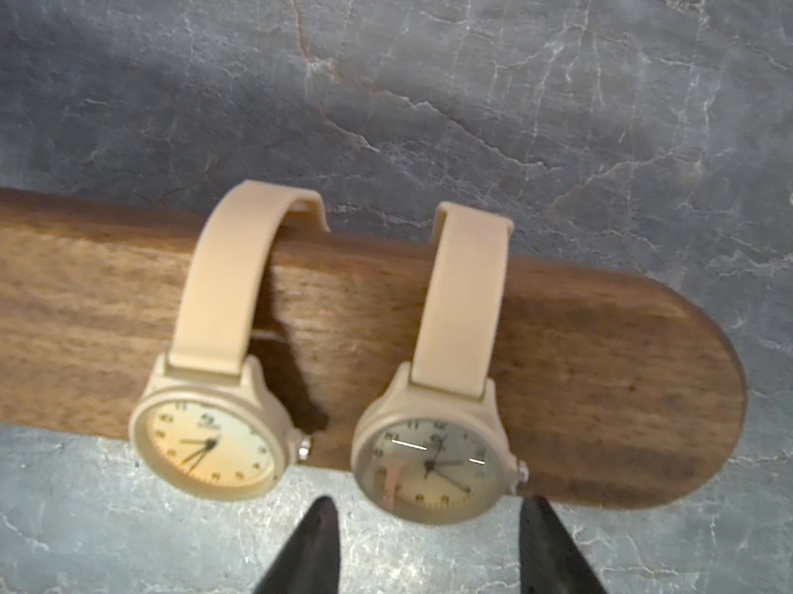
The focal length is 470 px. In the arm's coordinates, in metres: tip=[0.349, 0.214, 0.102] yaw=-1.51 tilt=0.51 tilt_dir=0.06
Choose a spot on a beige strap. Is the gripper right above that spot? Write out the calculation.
Beige strap: at (235, 239)
Where the gripper would land: (428, 522)
Gap right in the picture ≈ -0.039 m
Gap up in the picture ≈ 0.053 m
Picture right, in the arm's axes = (cos(yaw), sin(yaw)) = (cos(-1.51), sin(-1.51)) = (0.061, -0.998)
Picture up, in the arm's axes = (-sin(yaw), cos(yaw)) = (0.998, 0.061)
Move = gap right · picture right + gap up · picture up = -0.039 · (0.061, -0.998) + 0.053 · (0.998, 0.061) = (0.051, 0.042) m
Goal = tip + move = (0.349, 0.214) + (0.051, 0.042) = (0.400, 0.256) m
Length of the move = √(0.051² + 0.042²) = 0.066 m
Lined up (within 0.02 m)? 0.066 ≥ 0.02, so no
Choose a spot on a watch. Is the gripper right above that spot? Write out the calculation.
Watch: at (217, 438)
Where the gripper would land: (428, 522)
Gap right in the picture ≈ -0.041 m
Gap up in the picture ≈ 0.018 m
Picture right, in the arm's axes = (cos(yaw), sin(yaw)) = (cos(-1.51), sin(-1.51)) = (0.061, -0.998)
Picture up, in the arm's axes = (-sin(yaw), cos(yaw)) = (0.998, 0.061)
Move = gap right · picture right + gap up · picture up = -0.041 · (0.061, -0.998) + 0.018 · (0.998, 0.061) = (0.015, 0.042) m
Goal = tip + move = (0.349, 0.214) + (0.015, 0.042) = (0.364, 0.256) m
Length of the move = √(0.015² + 0.042²) = 0.045 m
Lined up (within 0.02 m)? 0.045 ≥ 0.02, so no
